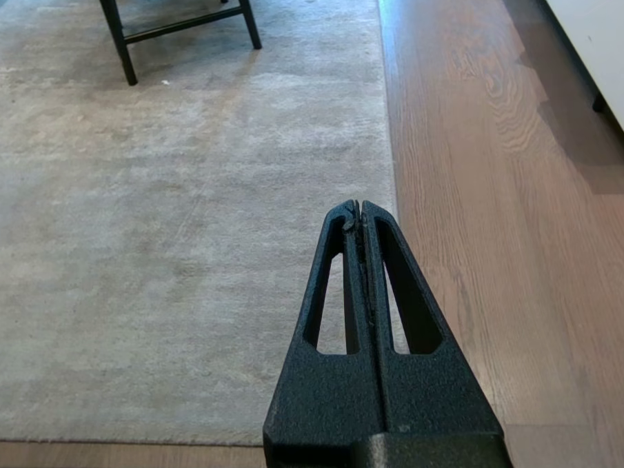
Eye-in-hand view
Which one is less deep in the scene, pixel column 540, row 267 or pixel column 307, row 80? Answer: I'd say pixel column 540, row 267.
what depth is pixel column 228, row 285 at
Measure in cm. A rough figure will do. Answer: 88 cm.
Depth to pixel column 291, row 143, please. Measure in cm. A rough figure will do. Answer: 113 cm.
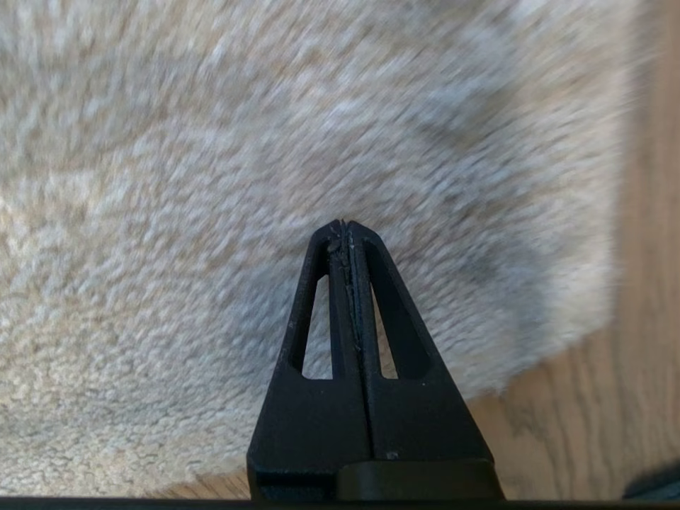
what depth is pixel column 325, row 206 at
Measure in cm. A rough figure will do. Answer: 14 cm.
Depth to pixel column 257, row 260, please. Measure in cm. A rough figure will do. Answer: 14 cm.
